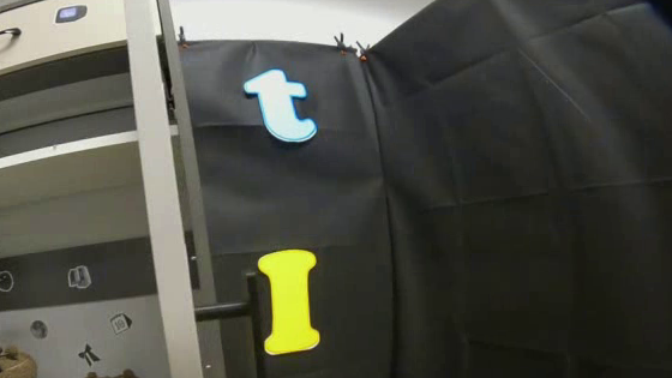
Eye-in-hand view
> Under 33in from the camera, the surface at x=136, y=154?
yes
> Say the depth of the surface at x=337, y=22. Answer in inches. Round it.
Estimated at 57in.
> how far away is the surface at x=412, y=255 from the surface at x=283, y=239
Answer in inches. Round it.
~15in
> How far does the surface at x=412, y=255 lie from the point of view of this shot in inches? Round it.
The surface at x=412, y=255 sits about 45in away.
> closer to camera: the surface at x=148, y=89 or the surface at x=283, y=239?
The surface at x=148, y=89, I think.
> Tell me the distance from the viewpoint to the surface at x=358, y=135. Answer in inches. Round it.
The camera is 50in from the surface at x=358, y=135.
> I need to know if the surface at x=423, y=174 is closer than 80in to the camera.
yes
